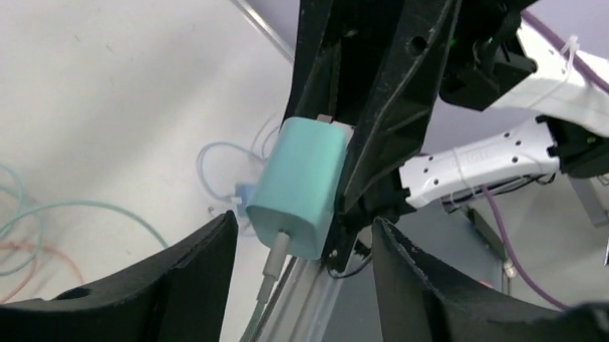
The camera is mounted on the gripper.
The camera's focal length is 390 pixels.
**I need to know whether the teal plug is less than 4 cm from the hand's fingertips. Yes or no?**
yes

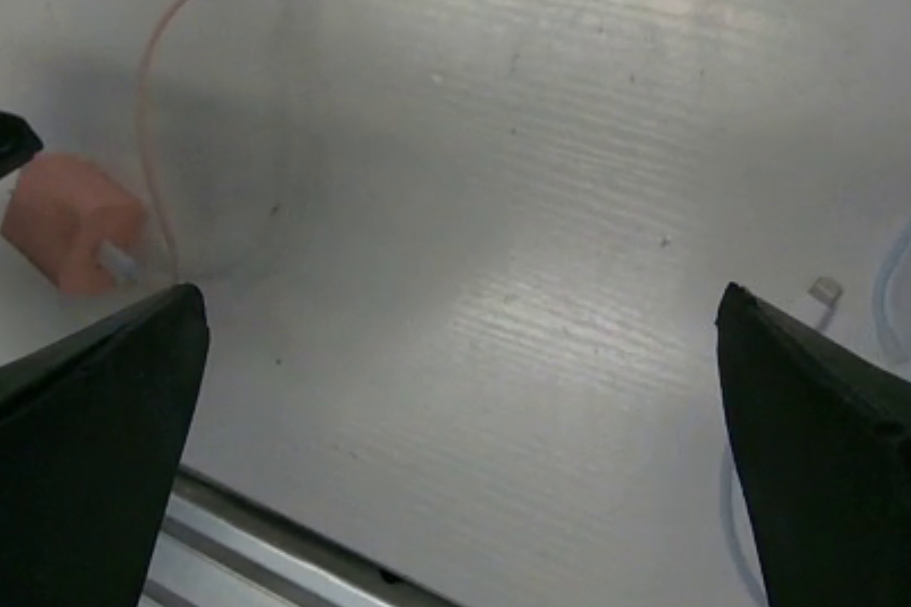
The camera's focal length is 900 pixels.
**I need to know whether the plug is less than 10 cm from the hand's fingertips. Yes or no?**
no

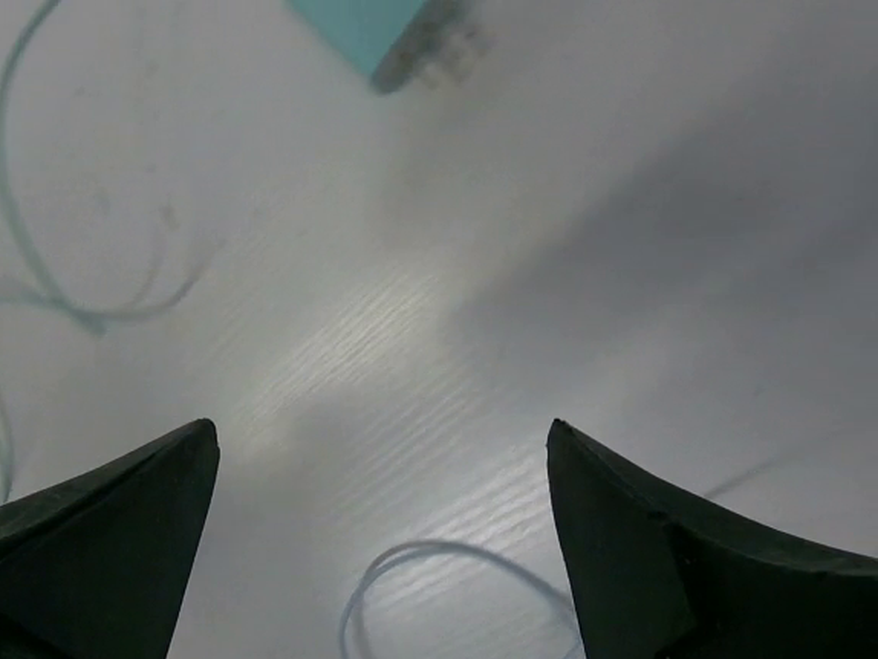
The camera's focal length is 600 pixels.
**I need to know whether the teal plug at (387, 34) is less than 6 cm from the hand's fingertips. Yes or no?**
no

